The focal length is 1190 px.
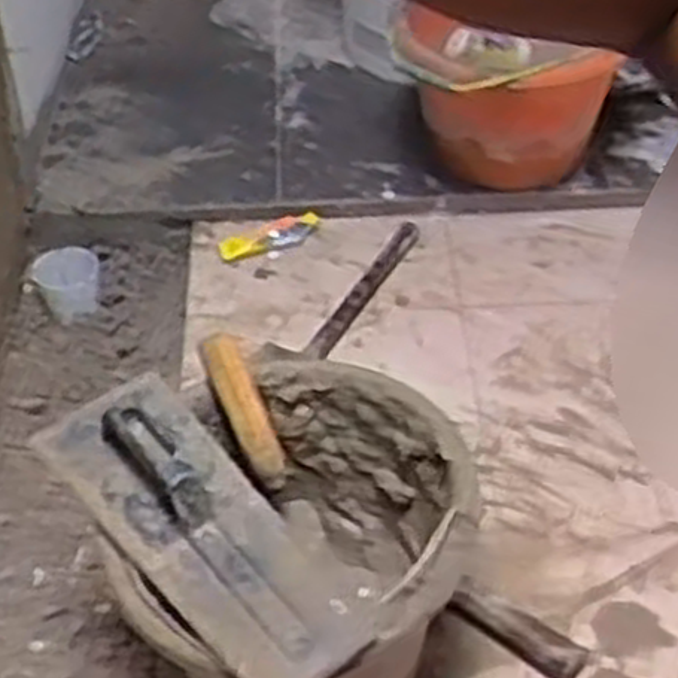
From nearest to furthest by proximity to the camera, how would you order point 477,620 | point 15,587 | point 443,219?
point 477,620 < point 15,587 < point 443,219

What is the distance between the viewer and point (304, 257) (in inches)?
53.89

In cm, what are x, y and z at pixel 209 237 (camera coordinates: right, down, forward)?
(-15.2, -11.9, 138.5)

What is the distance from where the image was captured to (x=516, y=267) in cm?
135.9

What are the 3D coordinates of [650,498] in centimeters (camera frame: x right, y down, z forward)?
(28.4, 14.4, 112.5)

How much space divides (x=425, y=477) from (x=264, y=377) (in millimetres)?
151

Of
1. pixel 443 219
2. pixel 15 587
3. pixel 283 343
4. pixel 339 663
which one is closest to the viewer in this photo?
pixel 339 663

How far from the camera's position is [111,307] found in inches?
53.52

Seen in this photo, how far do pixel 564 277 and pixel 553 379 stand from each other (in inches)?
6.43

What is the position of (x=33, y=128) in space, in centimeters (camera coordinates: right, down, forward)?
(-38.6, -26.5, 147.0)

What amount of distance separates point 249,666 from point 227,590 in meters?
0.057

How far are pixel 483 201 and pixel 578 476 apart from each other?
0.410 meters

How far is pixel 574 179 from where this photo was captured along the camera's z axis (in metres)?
1.440

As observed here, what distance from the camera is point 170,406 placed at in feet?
3.019

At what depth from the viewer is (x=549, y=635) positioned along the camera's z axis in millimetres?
997

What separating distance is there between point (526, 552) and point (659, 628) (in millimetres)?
125

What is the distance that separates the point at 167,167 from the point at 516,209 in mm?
428

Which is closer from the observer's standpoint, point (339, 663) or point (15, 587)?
point (339, 663)

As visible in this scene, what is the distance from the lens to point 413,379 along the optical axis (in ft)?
3.996

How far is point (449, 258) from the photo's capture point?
1361mm

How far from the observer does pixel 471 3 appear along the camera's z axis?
1.253ft

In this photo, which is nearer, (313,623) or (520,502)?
(313,623)

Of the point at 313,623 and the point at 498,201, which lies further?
the point at 498,201
